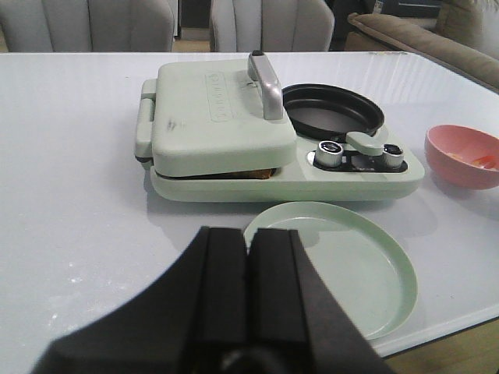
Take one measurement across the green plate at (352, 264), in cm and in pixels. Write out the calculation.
Actual size ≈ 17.5 cm
Opposite edges: (275, 206), (410, 312)
Apparent size = √((410 - 275)² + (312 - 206)²) = 172 px
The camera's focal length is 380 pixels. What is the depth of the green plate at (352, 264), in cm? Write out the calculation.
Depth = focal length × actual size / apparent size = 380 × 17.5 / 172 = 38.7 cm
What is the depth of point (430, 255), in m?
0.454
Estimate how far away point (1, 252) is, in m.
0.385
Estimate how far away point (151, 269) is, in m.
0.389
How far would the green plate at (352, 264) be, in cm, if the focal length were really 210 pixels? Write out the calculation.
Depth = focal length × actual size / apparent size = 210 × 17.5 / 172 = 21.4 cm
